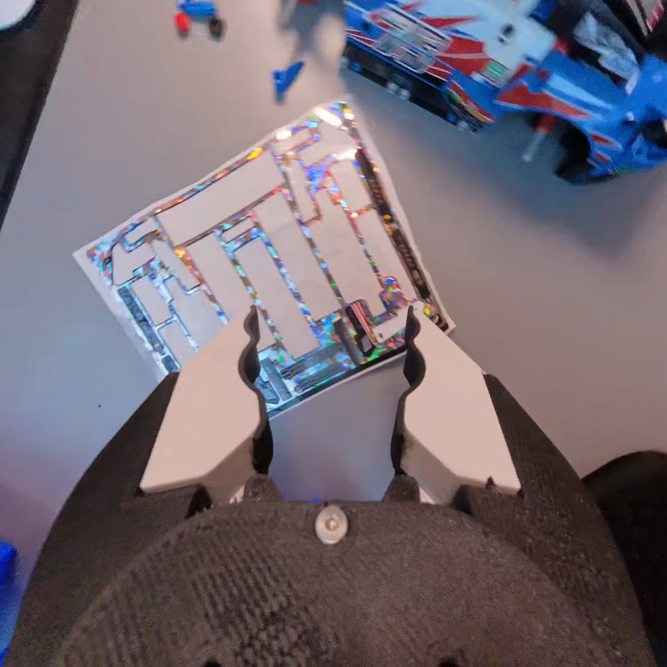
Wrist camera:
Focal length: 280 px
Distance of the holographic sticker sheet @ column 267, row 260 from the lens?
I'd estimate 18.5 centimeters.

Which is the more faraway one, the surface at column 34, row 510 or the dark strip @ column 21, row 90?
Looks like the surface at column 34, row 510.

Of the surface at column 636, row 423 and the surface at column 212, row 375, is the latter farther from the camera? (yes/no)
No

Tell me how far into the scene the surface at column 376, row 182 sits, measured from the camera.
Roughly 17.8 centimeters from the viewpoint.

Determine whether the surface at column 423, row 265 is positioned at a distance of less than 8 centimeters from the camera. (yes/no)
No

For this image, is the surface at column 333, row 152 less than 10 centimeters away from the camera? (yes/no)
No

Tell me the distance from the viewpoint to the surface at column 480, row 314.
Estimated at 19.2 centimeters.

